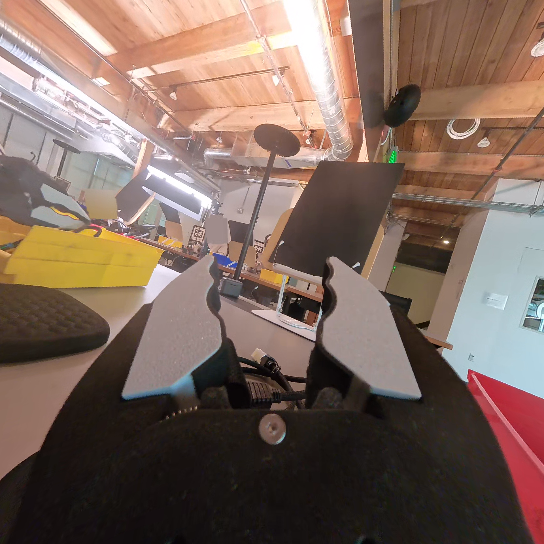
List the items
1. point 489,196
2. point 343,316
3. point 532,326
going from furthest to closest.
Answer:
point 489,196 > point 532,326 > point 343,316

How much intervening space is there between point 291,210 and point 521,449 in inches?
29.30

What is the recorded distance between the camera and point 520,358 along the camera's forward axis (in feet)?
11.254

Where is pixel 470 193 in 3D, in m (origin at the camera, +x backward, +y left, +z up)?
(-4.381, -3.810, 1.504)

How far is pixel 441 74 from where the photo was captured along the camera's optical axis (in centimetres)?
251.5

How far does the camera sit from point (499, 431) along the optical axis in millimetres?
152

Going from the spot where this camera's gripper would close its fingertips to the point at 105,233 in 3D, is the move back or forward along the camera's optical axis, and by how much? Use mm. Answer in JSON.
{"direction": "forward", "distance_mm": 479}

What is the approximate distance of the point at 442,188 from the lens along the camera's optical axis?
4.618m

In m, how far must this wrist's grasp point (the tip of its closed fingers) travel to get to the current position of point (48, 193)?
0.486

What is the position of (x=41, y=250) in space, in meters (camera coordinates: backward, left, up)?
(-0.341, 0.345, 0.032)

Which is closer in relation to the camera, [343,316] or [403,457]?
[403,457]

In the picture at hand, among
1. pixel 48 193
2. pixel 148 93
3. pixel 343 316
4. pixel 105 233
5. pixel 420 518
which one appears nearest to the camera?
pixel 420 518

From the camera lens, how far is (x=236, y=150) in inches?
167.36

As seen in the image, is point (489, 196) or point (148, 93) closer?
point (489, 196)

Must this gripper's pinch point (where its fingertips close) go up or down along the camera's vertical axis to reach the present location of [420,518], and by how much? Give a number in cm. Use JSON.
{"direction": "down", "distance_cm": 5.0}

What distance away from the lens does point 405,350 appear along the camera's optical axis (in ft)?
0.239

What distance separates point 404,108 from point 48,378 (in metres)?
3.322

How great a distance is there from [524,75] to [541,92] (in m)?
0.236

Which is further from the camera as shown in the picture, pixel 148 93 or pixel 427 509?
pixel 148 93

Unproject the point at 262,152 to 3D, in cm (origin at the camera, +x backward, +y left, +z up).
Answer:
(-395.4, 16.0, 207.9)

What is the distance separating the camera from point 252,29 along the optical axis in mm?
2423

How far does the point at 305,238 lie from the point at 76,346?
1.986ft

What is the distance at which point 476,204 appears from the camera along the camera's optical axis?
379.4cm

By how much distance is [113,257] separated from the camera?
0.462 m

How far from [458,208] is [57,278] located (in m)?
6.343

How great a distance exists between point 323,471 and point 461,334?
5002 mm

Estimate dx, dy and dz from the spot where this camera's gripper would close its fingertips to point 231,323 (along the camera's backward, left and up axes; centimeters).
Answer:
(-37.9, 9.4, -12.6)
